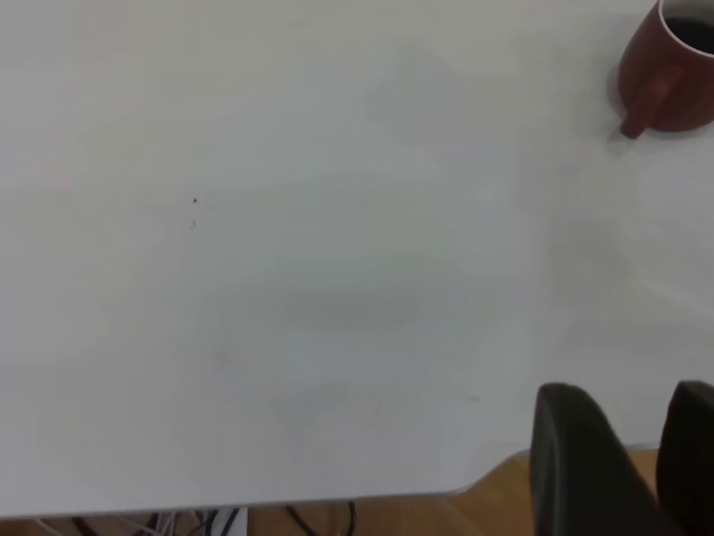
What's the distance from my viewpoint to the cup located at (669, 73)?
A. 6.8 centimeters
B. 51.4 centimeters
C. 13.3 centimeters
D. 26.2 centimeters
B

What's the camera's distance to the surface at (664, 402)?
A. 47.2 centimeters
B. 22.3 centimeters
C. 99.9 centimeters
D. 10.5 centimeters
A

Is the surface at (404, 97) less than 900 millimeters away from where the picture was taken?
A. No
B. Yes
B

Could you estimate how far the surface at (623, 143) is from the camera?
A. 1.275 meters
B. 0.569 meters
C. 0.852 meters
B

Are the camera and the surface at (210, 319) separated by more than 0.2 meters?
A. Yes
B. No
A

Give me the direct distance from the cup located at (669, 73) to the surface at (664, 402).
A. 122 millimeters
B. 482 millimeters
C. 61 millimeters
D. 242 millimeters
D

